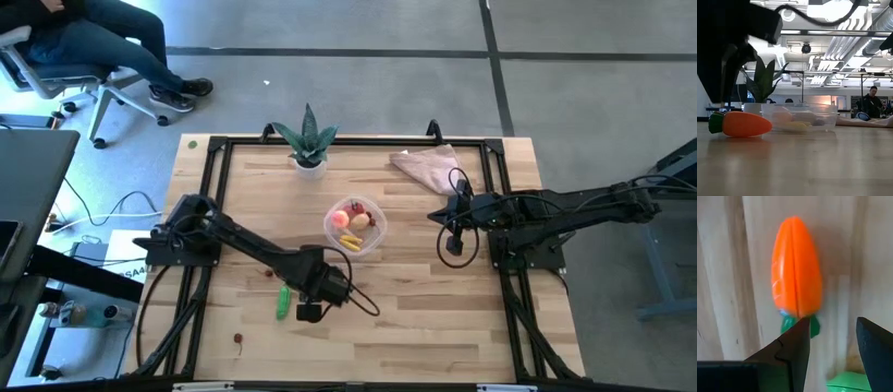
does the gripper's pointing line pass within 1.9 cm of the carrot at (796, 266) nope
From this vantage point, how far off is the carrot at (796, 266)? I'd estimate 11 cm.
